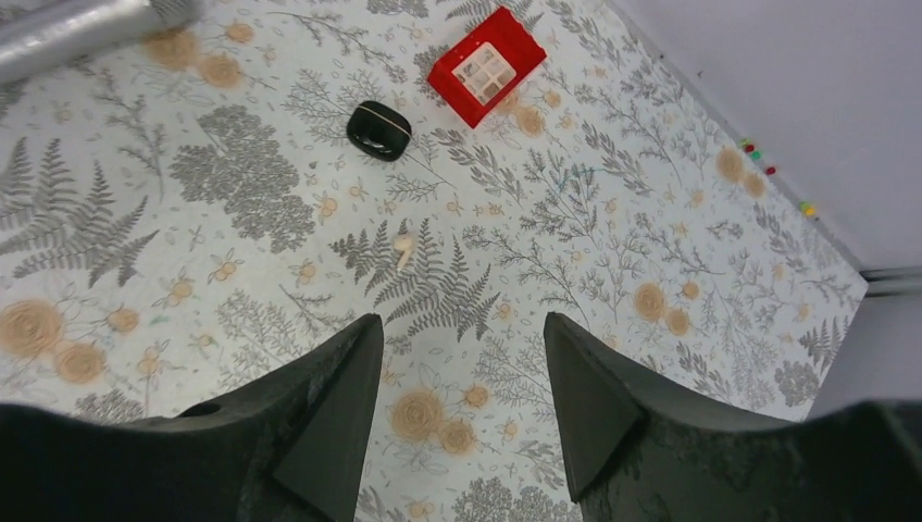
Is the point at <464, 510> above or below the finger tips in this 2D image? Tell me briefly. In the 2D image, the point at <464, 510> is below the finger tips.
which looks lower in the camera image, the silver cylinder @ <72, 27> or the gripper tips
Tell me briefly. In the camera image, the gripper tips appear lower than the silver cylinder @ <72, 27>.
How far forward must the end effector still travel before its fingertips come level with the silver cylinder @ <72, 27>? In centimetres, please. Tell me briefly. Approx. 25.9 cm.
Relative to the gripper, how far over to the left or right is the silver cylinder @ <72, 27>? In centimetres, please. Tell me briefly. That's 27.8 cm to the left.
